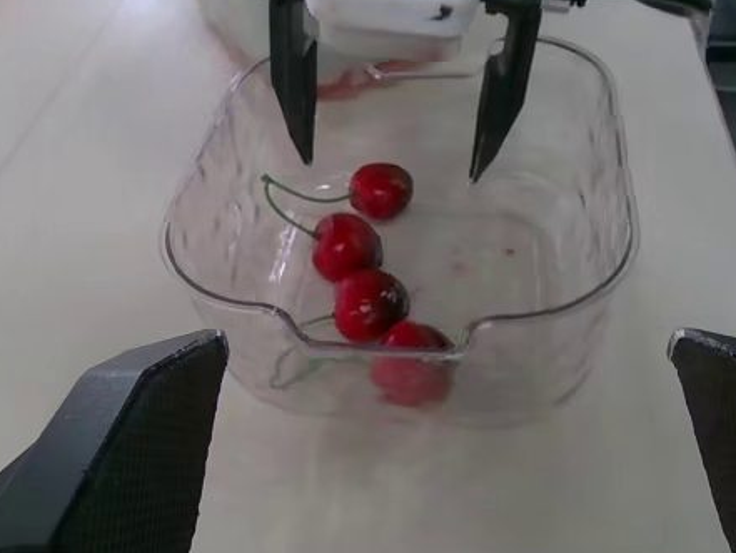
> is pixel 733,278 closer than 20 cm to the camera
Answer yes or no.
no
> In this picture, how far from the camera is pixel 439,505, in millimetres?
217 mm
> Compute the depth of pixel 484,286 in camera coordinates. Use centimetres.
27.7 cm
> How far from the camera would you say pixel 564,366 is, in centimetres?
24.6 cm
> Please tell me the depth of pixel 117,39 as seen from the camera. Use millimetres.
451 mm
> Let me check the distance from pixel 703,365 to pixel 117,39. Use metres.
0.454 m
